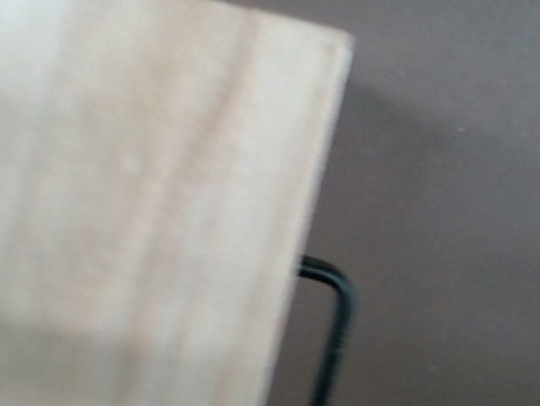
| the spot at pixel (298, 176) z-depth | 0.244 meters |
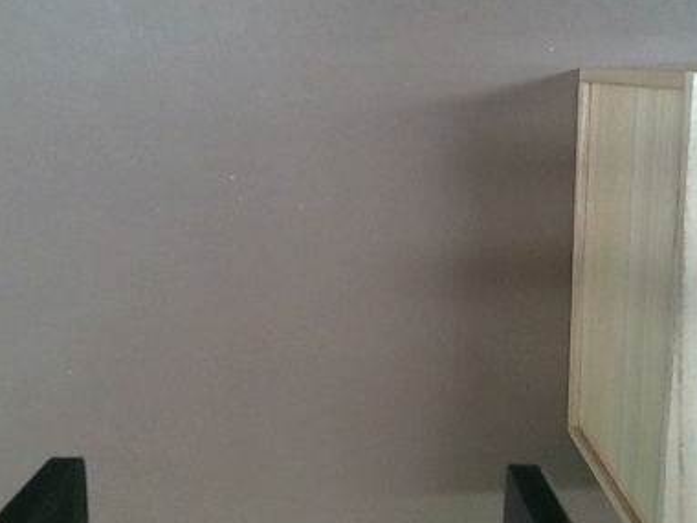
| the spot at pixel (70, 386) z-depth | 0.689 meters |
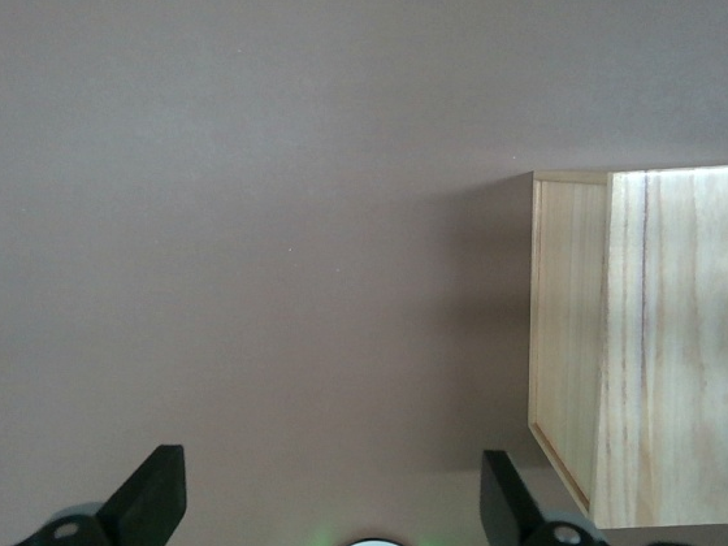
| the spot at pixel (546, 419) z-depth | 0.622 meters |
